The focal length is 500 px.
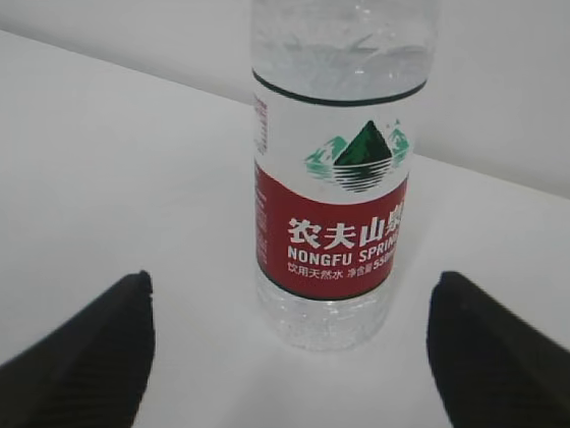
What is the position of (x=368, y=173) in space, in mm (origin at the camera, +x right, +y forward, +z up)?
(29, 173, 14)

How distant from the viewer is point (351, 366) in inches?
8.83

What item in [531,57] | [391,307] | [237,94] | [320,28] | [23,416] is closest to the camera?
[23,416]

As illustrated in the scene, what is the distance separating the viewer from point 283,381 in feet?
0.715

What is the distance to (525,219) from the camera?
311 millimetres

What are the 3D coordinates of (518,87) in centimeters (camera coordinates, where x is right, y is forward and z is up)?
(15.4, 32.5, 8.4)

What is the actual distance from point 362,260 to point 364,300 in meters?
0.024

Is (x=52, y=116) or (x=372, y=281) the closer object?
(x=372, y=281)

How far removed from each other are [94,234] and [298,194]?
162 mm

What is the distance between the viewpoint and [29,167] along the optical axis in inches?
13.67

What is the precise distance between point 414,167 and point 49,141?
0.271 m

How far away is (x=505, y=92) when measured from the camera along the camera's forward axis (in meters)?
0.332

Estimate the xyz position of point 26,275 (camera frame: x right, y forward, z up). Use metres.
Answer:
(-0.134, 0.266, -0.032)

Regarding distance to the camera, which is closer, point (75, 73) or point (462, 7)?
point (462, 7)

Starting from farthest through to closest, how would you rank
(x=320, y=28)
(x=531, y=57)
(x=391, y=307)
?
(x=531, y=57), (x=391, y=307), (x=320, y=28)

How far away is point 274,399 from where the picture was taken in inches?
8.32

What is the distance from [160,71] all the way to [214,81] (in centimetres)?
6.8

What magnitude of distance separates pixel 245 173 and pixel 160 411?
0.177 m

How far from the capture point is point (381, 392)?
0.214 metres

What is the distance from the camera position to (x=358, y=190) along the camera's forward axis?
0.577 ft

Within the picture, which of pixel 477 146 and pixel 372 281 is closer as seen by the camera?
pixel 372 281

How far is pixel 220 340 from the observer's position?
0.769 ft

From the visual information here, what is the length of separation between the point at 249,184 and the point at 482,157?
0.173 m
